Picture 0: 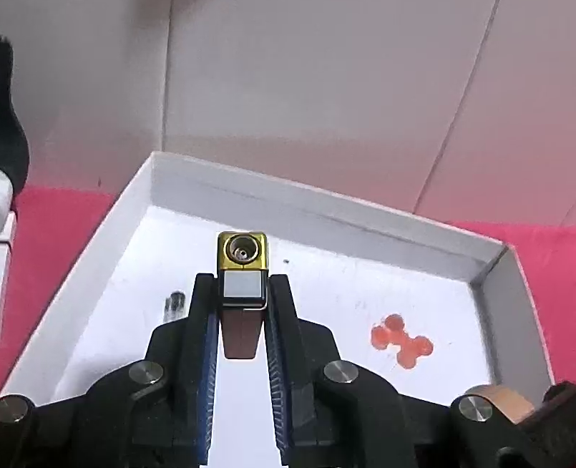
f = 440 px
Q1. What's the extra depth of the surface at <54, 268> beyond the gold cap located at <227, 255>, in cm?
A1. 12.3 cm

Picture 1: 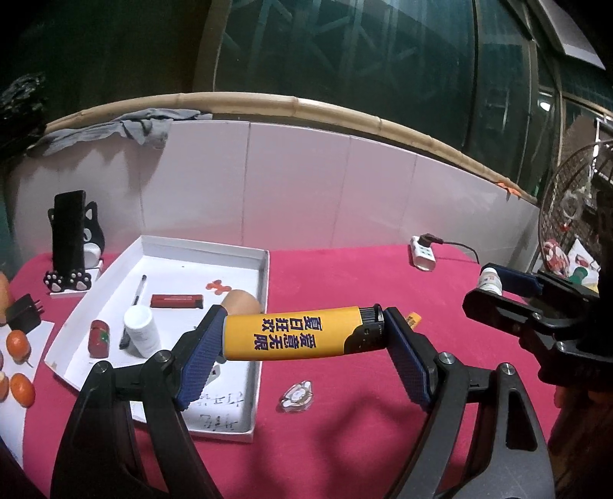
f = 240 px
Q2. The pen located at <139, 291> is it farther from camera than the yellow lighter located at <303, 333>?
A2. yes

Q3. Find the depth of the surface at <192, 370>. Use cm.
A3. 7.0 cm

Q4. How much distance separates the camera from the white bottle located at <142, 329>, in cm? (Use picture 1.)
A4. 18.9 cm

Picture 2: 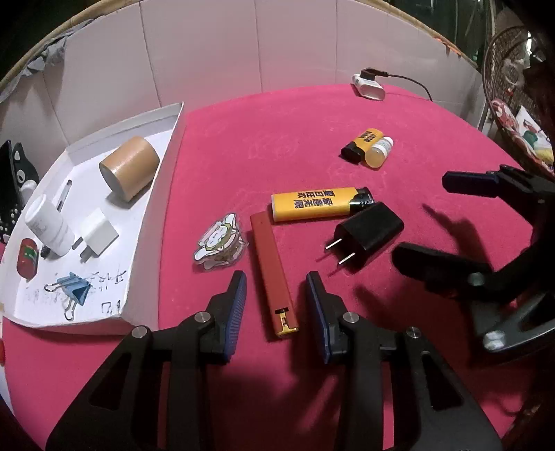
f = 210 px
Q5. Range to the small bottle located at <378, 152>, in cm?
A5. 18.4 cm

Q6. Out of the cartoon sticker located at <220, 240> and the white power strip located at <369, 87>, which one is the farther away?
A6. the white power strip

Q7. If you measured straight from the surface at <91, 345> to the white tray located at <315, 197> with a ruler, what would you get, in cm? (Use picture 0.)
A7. 15.7 cm

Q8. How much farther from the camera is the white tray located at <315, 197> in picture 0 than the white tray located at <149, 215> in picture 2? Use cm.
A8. 14.8 cm

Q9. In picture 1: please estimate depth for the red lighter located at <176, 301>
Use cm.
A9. 29.1 cm

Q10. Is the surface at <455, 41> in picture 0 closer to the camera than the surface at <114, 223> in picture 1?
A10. yes

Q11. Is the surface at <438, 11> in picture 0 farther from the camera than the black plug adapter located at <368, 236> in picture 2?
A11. yes

